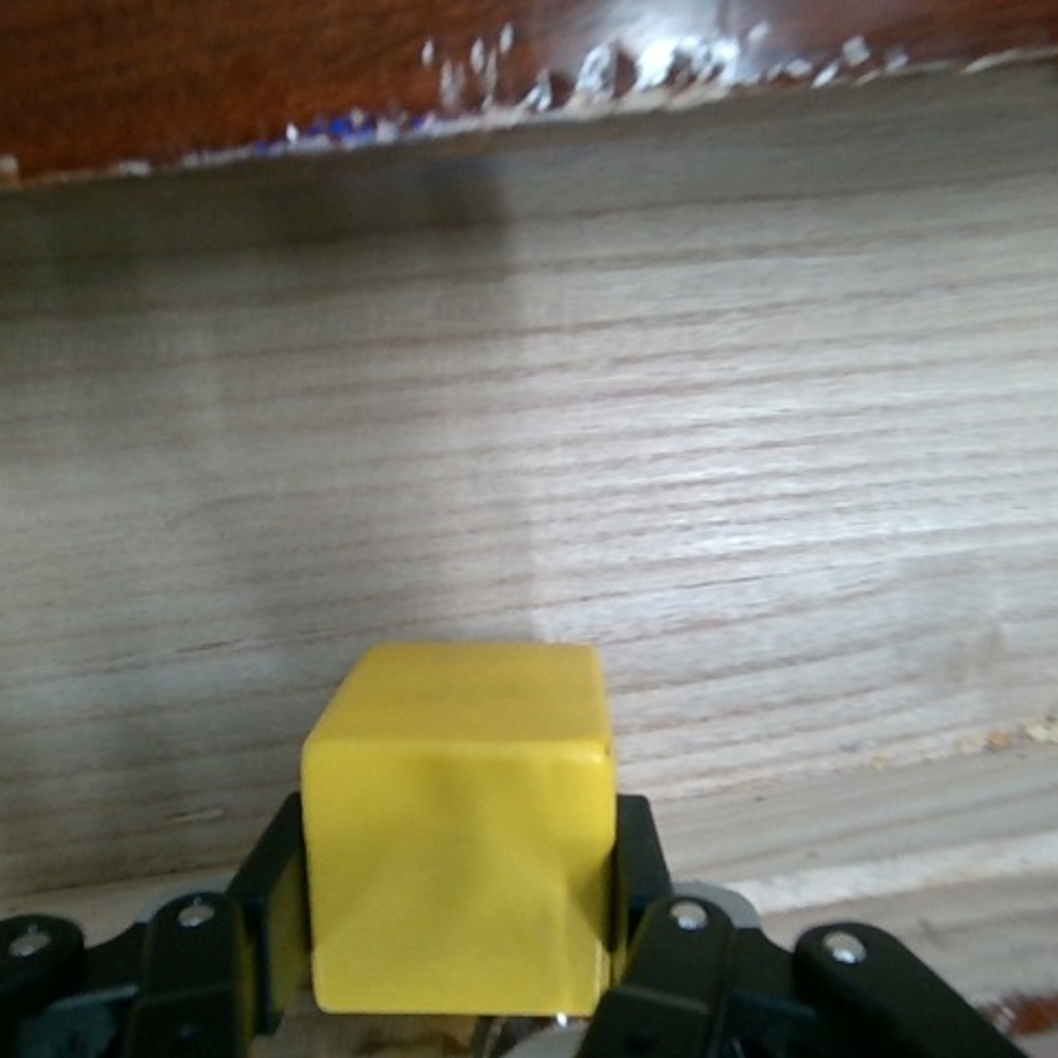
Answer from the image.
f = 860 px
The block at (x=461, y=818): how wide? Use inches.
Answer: 2.0 inches
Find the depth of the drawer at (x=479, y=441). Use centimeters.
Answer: 19.6 centimeters
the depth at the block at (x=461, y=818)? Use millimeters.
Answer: 136 millimeters
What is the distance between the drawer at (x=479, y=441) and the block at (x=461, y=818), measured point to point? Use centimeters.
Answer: 8.9 centimeters
